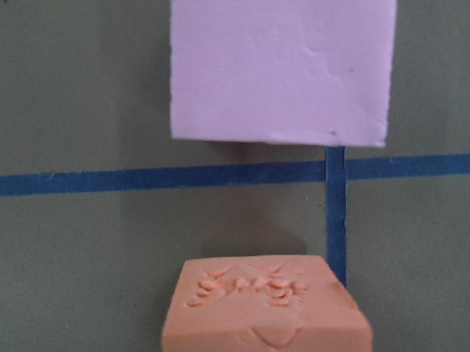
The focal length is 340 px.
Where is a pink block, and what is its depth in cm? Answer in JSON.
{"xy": [272, 71], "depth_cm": 9.5}
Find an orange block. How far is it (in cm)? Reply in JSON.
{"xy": [265, 303], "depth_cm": 11.1}
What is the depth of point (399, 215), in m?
0.162
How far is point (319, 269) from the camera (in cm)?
13.4
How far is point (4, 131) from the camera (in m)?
0.154
